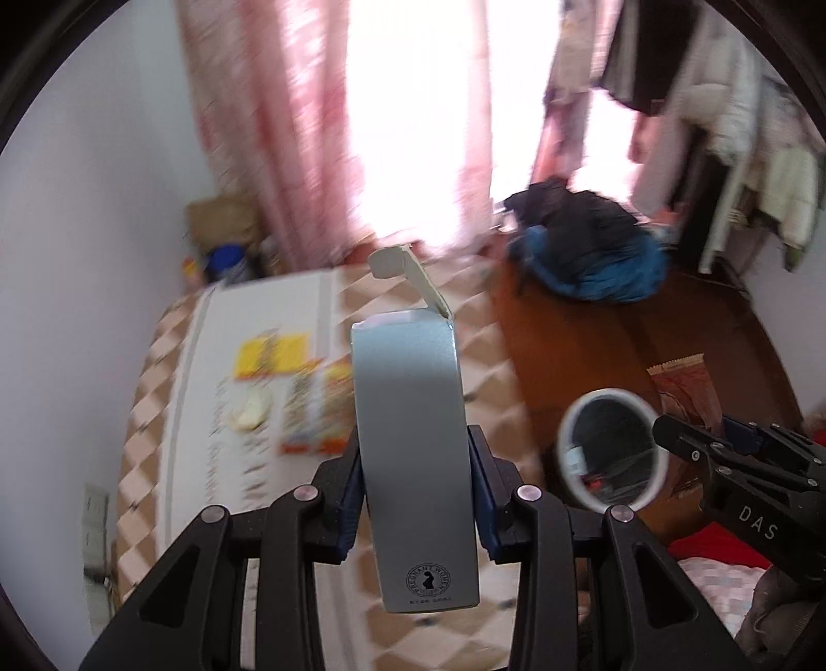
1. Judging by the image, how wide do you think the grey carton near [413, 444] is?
3 cm
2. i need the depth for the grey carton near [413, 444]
9 cm
